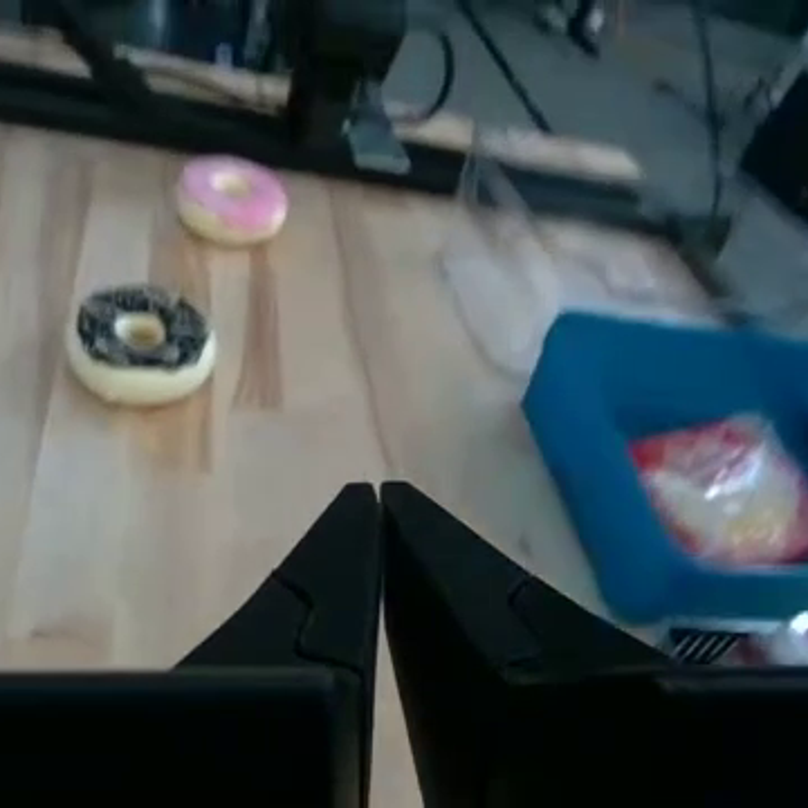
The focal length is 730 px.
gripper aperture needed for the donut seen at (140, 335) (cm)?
7.7
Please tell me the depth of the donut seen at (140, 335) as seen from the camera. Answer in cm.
40.3
